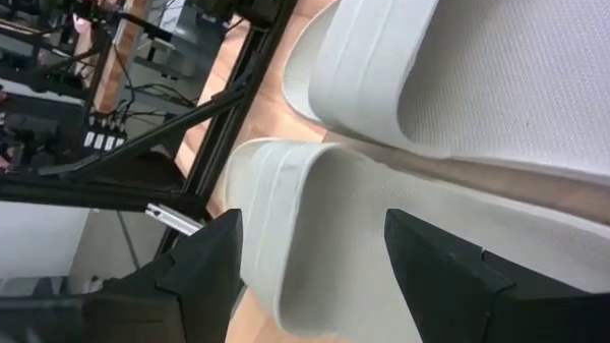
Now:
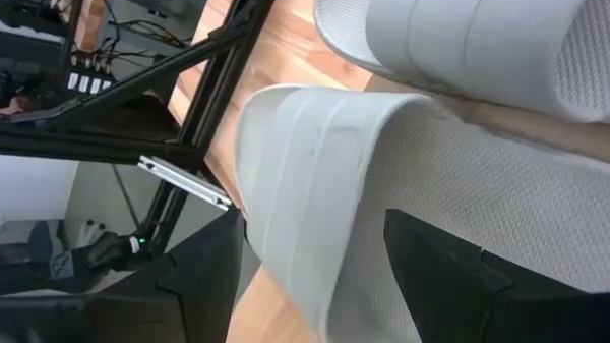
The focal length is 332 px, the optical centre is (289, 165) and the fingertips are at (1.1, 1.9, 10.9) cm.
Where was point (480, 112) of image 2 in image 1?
[397, 156]
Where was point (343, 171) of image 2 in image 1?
[286, 198]
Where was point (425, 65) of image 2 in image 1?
[344, 119]
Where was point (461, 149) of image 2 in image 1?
[371, 180]
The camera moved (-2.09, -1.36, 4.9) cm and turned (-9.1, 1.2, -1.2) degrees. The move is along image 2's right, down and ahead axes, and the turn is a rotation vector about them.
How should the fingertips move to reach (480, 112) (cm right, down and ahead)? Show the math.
Match in image 1: (397, 156)
Lens distortion: small
With the camera's turn undone = (397, 156) rotated by (9.1, -1.2, 1.2) degrees = (392, 105)
Parallax in x = 392 − 480 = -88 px
Pixels from centre = 392 − 289 = 103 px
Depth = (focal length × move right − pixels from centre × move ahead) ÷ parallax = (332 × (-2.09) − 103 × 4.9) ÷ (-88) = (-693.88 − 504.7) ÷ (-88) = -1198.58 ÷ (-88) = 13.6 cm
Right of the camera = (x − centre x) × depth ÷ focal length = (480 − 289) × 13.6 ÷ 332 = 7.8 cm
Down from the camera = (y − centre y) × depth ÷ focal length = (112 − 165) × 13.6 ÷ 332 = -2.2 cm
From the fingertips = (right, down, depth) − fingertips = (7.8, -2.2, 13.6) − (1.1, 1.9, 10.9) = (6.7, -4.1, 2.7) cm
Between the fingers? no
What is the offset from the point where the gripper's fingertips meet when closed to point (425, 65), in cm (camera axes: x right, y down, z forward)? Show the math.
Match in image 1: (344, 119)
Lens distortion: small
With the camera's turn undone = (344, 119) rotated by (9.1, -1.2, 1.2) degrees = (340, 65)
Parallax in x = 340 − 425 = -85 px
Pixels from centre = 340 − 289 = 51 px
Depth = (focal length × move right − pixels from centre × move ahead) ÷ parallax = (332 × (-2.09) − 51 × 4.9) ÷ (-85) = (-693.88 − 249.9) ÷ (-85) = -943.78 ÷ (-85) = 11.1 cm
Right of the camera = (x − centre x) × depth ÷ focal length = (425 − 289) × 11.1 ÷ 332 = 4.5 cm
Down from the camera = (y − centre y) × depth ÷ focal length = (65 − 165) × 11.1 ÷ 332 = -3.3 cm
From the fingertips = (right, down, depth) − fingertips = (4.5, -3.3, 11.1) − (1.1, 1.9, 10.9) = (3.4, -5.2, 0.2) cm
Between the fingers? no
